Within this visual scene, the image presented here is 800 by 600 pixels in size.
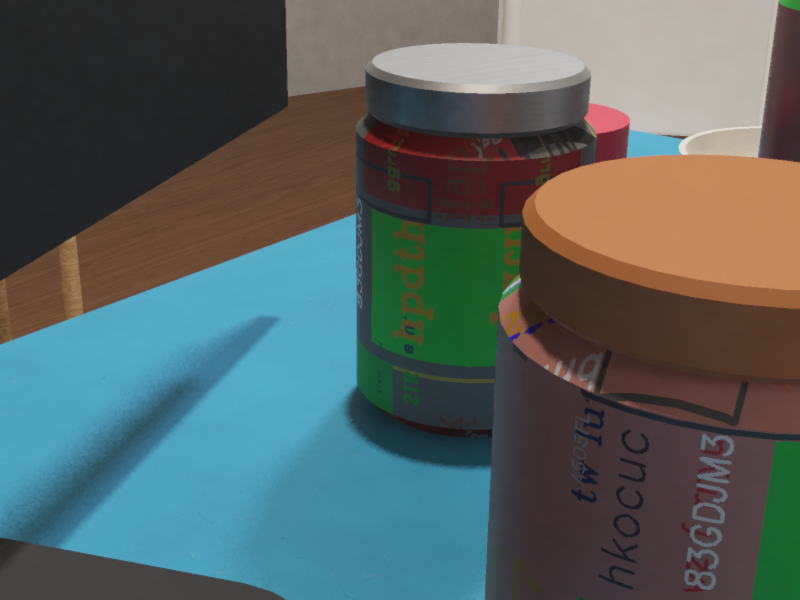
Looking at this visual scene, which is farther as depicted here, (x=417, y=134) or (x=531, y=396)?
(x=417, y=134)

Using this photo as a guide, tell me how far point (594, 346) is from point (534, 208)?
29 mm

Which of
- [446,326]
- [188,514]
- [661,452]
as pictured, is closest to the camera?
[661,452]

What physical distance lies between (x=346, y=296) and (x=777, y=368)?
0.307m

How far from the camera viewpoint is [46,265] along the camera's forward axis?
2699mm

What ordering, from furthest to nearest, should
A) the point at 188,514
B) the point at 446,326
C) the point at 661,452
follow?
the point at 446,326 → the point at 188,514 → the point at 661,452

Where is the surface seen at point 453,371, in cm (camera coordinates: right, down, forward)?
(1.6, 2.1, 34.7)

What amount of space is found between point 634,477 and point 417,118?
168mm

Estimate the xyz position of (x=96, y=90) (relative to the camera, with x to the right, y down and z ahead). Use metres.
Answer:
(-0.075, -0.052, 0.293)

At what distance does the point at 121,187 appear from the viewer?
1.021ft

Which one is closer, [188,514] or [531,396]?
[531,396]

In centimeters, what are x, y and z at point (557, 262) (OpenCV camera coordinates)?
(2.5, -0.6, 18.6)

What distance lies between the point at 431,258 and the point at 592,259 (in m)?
0.157

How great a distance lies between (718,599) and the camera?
182 mm

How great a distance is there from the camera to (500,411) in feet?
0.685

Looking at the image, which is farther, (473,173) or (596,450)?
(473,173)

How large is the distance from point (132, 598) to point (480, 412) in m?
0.123

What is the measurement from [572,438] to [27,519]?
18.6 cm

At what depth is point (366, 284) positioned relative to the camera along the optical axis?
1.175 ft

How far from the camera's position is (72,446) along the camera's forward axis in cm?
35.4

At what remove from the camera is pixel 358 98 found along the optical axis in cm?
432.5

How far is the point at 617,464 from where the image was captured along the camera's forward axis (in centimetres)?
18.2

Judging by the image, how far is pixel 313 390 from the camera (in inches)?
15.37
